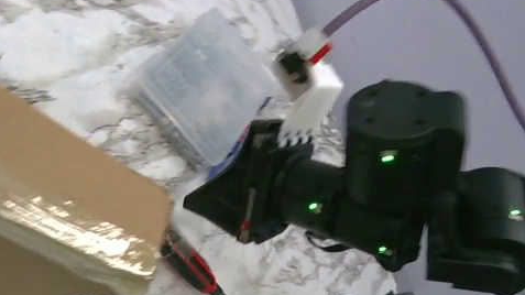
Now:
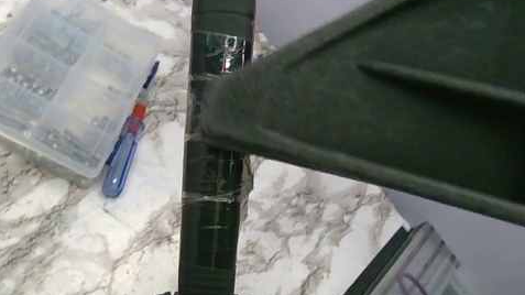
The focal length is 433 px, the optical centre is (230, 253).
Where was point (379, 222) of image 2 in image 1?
[379, 280]
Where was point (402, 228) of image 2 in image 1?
[391, 291]
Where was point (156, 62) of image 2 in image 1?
[268, 97]
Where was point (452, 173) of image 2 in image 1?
moved
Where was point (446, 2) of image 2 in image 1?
moved
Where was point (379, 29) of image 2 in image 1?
moved
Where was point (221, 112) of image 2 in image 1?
moved
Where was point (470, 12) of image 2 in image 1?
moved
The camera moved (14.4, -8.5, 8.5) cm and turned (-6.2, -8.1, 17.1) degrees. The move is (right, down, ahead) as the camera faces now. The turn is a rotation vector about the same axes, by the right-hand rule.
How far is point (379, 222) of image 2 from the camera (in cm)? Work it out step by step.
Match in image 1: (379, 280)
Lens distortion: small
Without the rotation = (379, 280) rotated by (6.2, 8.1, -17.1) degrees = (446, 176)
Disparity in x = 446 − 379 = 67 px
Pixels from centre = 446 − 230 = 216 px
Depth = (focal length × move right − pixels from centre × move ahead) / disparity = (433 × 14.4 − 216 × 8.5) / 67 = (6235.2 − 1836) / 67 = 4399.2 / 67 = 65.7 cm
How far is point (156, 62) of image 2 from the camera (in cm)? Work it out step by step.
Match in image 1: (268, 97)
Lens distortion: small
Without the rotation = (268, 97) rotated by (6.2, 8.1, -17.1) degrees = (275, 25)
Disparity in x = 275 − 156 = 119 px
Pixels from centre = 275 − 230 = 45 px
Depth = (focal length × move right − pixels from centre × move ahead) / disparity = (433 × 14.4 − 45 × 8.5) / 119 = (6235.2 − 382.5) / 119 = 5852.7 / 119 = 49.2 cm
